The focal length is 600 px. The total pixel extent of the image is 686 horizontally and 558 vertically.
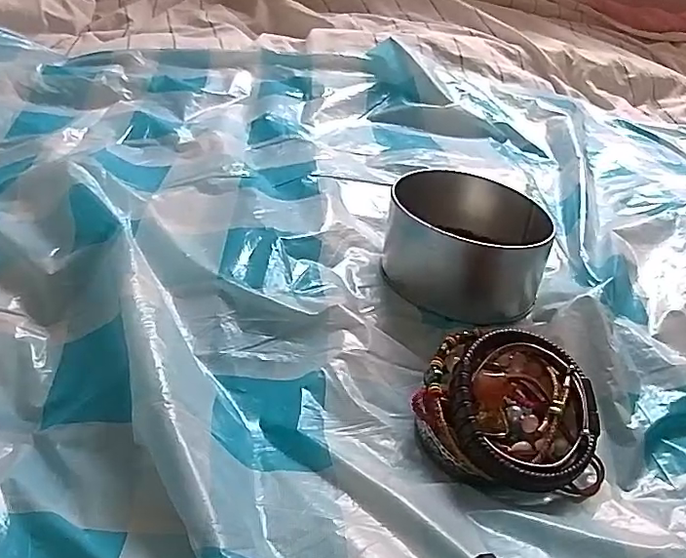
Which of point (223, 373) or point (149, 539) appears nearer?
point (149, 539)

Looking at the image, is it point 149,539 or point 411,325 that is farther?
point 411,325

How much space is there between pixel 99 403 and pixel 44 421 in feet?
0.090

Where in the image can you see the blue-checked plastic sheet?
(18, 342)

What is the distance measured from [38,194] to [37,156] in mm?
87

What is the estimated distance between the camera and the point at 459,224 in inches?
15.46

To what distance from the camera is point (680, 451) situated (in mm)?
265

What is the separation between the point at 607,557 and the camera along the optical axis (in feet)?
0.640

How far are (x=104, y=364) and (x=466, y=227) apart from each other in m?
0.246

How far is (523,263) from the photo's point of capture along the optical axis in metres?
0.313

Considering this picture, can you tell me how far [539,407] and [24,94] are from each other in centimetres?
52.4

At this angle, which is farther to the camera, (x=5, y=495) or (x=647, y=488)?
(x=647, y=488)

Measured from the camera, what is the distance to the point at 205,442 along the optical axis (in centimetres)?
20.7

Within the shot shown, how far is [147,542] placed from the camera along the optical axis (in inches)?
6.99

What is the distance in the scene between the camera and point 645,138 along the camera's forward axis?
2.114 feet

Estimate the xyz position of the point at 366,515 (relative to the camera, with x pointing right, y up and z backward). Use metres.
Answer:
(0.011, -0.083, -0.203)

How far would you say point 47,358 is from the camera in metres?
0.262

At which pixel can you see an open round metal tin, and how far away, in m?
(468,257), 0.309 m

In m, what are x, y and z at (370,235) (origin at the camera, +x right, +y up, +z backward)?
(0.018, 0.028, -0.383)
